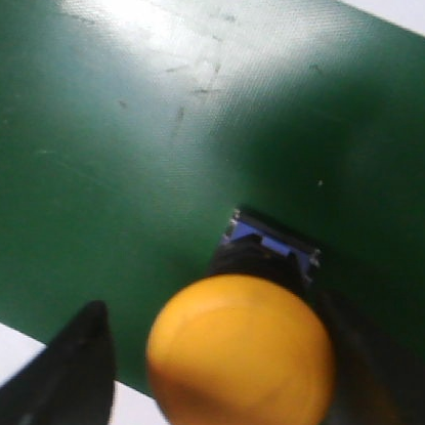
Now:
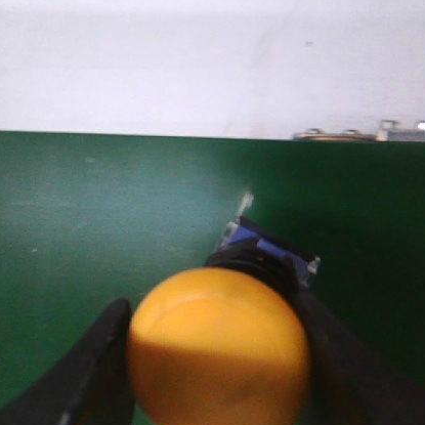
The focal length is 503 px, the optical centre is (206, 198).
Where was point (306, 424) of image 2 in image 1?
on the gripper
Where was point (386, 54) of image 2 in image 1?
out of view
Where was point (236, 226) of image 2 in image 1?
moved
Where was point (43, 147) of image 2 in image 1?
out of view
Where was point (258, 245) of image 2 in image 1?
moved
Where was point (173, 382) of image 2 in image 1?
moved
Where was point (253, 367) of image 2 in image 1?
moved
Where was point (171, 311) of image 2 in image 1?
moved
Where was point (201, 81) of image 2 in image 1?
out of view
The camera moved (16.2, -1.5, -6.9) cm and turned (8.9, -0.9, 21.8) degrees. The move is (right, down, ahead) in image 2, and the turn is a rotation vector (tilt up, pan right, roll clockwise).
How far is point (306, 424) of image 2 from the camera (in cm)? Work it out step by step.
Match in image 1: it moves with the camera, so can't triangulate
Depth by eye ~ 10.1 cm
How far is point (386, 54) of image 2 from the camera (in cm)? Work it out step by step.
Match in image 1: out of view, so can't triangulate
Depth by eye ~ 27.3 cm
